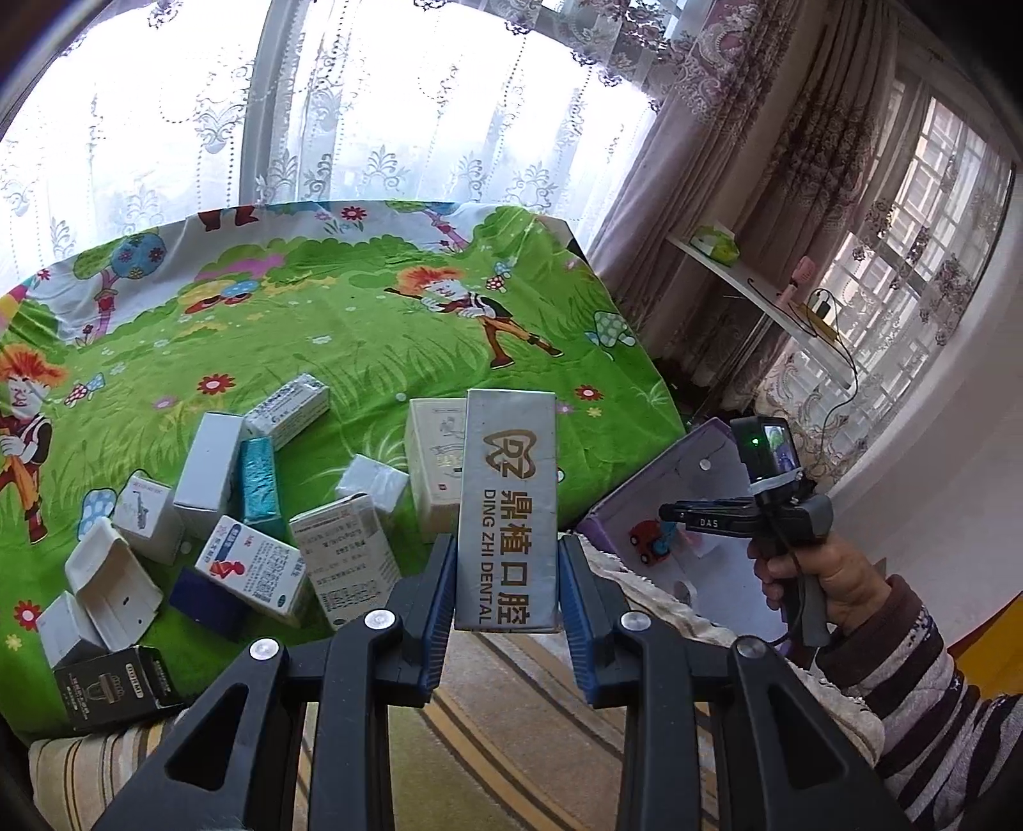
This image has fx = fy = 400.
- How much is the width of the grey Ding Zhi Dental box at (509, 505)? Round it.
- 3 cm
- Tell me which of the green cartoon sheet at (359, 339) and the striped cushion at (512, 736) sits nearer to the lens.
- The striped cushion
